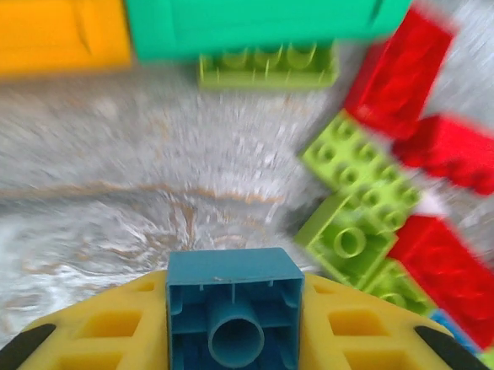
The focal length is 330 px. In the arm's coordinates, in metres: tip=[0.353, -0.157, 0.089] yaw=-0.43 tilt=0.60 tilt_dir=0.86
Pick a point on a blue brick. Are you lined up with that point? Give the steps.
Blue brick: pixel (234, 289)
Going straight down, the gripper lands at: (233, 292)
Gap right in the picture: about -0.003 m
Gap up in the picture: about 0.005 m
Picture right, in the arm's axes = (cos(yaw), sin(yaw)) = (cos(-0.43), sin(-0.43)) = (0.909, -0.417)
Picture up, in the arm's axes = (-sin(yaw), cos(yaw)) = (0.417, 0.909)
Move = gap right * picture right + gap up * picture up = -0.003 * (0.909, -0.417) + 0.005 * (0.417, 0.909) = (-0.001, 0.006) m
New position = tip + move = (0.353, -0.157) + (-0.001, 0.006) = (0.352, -0.151) m
Distance to move = sqrt((-0.001)^2 + 0.006^2) = 0.006 m
Lined up (within 0.02 m)? 0.006 < 0.02, so yes
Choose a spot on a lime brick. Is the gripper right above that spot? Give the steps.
Lime brick: pixel (266, 67)
Going straight down, the gripper lands at: (233, 292)
Gap right in the picture: about 0.024 m
Gap up in the picture: about 0.088 m
Picture right, in the arm's axes = (cos(yaw), sin(yaw)) = (cos(-0.43), sin(-0.43)) = (0.909, -0.417)
Picture up, in the arm's axes = (-sin(yaw), cos(yaw)) = (0.417, 0.909)
Move = gap right * picture right + gap up * picture up = 0.024 * (0.909, -0.417) + 0.088 * (0.417, 0.909) = (0.059, 0.070) m
New position = tip + move = (0.353, -0.157) + (0.059, 0.070) = (0.412, -0.087) m
Distance to move = sqrt(0.059^2 + 0.070^2) = 0.092 m
Lined up (within 0.02 m)? 0.092 >= 0.02, so no
